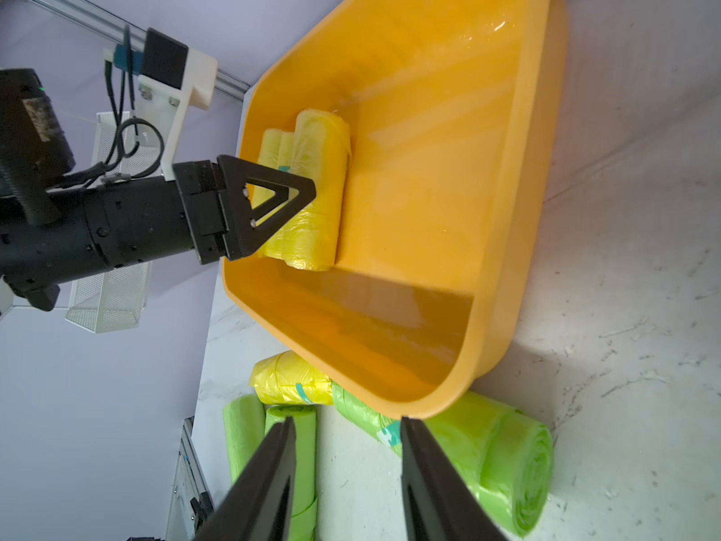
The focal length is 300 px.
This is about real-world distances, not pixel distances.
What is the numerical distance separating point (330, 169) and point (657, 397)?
0.26 metres

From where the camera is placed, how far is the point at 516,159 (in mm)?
124

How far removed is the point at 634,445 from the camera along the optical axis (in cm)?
14.2

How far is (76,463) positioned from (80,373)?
0.17 meters

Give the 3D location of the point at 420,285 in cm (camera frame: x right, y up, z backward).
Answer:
(4.5, -1.0, -23.5)

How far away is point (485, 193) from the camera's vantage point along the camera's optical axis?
0.20 m

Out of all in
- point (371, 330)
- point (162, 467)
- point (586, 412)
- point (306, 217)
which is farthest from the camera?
point (162, 467)

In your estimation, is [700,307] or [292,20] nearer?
[700,307]

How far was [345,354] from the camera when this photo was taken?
20.9 cm

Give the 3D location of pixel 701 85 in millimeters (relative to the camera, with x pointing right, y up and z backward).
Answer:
(148, 75, -139)

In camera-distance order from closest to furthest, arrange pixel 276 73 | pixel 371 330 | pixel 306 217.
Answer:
pixel 371 330 < pixel 306 217 < pixel 276 73

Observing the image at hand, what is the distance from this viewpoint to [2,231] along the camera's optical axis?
17.4 cm

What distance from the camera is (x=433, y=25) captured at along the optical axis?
0.718ft

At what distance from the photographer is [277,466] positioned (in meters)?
0.08

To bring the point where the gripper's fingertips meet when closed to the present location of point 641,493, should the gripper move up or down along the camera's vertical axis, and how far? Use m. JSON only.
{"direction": "down", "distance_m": 0.040}

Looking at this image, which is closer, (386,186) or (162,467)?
(386,186)

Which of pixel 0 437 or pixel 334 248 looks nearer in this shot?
pixel 334 248

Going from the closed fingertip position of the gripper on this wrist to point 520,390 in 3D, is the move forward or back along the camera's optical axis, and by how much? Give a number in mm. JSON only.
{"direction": "forward", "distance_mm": 82}

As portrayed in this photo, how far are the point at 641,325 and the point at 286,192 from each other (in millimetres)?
242

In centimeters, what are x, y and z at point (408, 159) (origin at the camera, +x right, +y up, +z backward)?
(3.9, 8.8, -25.8)

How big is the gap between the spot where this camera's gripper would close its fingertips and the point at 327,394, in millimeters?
150

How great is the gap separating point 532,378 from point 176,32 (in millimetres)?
721

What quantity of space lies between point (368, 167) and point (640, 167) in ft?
0.65

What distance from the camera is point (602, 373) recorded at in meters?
0.15

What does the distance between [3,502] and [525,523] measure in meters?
0.86

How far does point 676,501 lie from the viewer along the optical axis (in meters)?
0.13

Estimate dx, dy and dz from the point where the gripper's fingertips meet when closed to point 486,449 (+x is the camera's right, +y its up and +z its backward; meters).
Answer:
(0.061, -0.026, -0.045)
